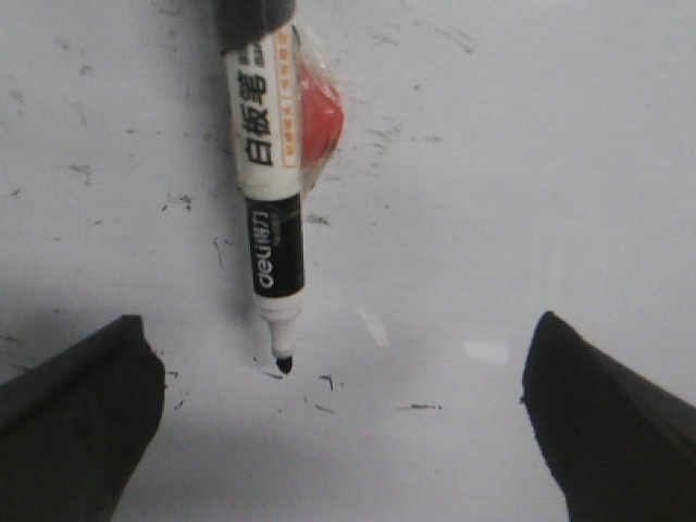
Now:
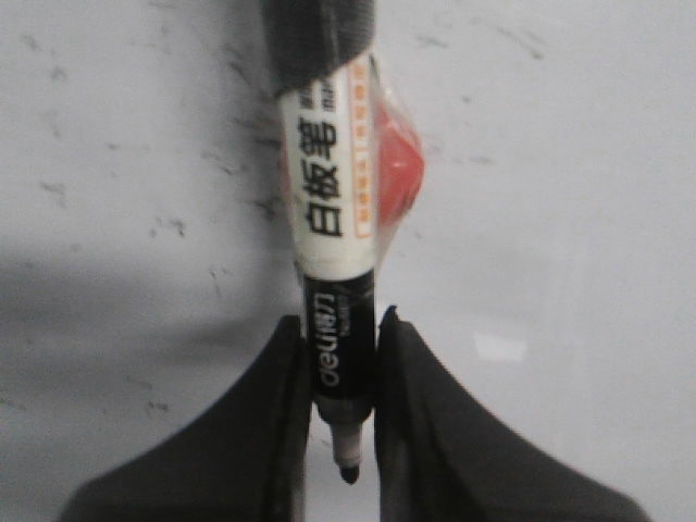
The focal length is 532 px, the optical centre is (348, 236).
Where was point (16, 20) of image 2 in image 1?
[53, 28]
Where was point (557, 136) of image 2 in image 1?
[494, 116]
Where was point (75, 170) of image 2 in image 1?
[98, 152]
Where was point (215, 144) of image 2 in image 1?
[214, 127]
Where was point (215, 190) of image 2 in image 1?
[214, 167]
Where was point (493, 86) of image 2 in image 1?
[438, 75]
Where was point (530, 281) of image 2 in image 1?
[481, 243]
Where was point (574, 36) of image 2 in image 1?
[501, 34]
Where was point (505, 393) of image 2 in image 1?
[468, 347]
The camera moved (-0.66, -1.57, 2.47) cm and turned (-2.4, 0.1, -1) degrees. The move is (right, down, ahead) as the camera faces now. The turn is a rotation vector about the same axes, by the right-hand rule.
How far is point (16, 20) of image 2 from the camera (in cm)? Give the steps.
Match in image 1: (53, 28)
Lens distortion: small
With the camera's turn undone = (53, 28) rotated by (2.4, -0.1, 1) degrees = (50, -4)
Disparity in x = 50 − 16 = 34 px
Pixels from centre = 50 − 348 = -298 px
Depth = (focal length × move right − pixels from centre × move ahead) / disparity = (532 × (-0.66) − (-298) × 2.47) / 34 = (-351.12 − (-736.06)) / 34 = 384.94 / 34 = 11.3 cm
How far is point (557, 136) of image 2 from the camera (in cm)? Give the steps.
Match in image 1: (494, 116)
Lens distortion: small
With the camera's turn undone = (494, 116) rotated by (2.4, -0.1, 1) degrees = (497, 95)
Disparity in x = 497 − 557 = -60 px
Pixels from centre = 497 − 348 = 149 px
Depth = (focal length × move right − pixels from centre × move ahead) / disparity = (532 × (-0.66) − 149 × 2.47) / (-60) = (-351.12 − 368.03) / (-60) = -719.15 / (-60) = 12.0 cm
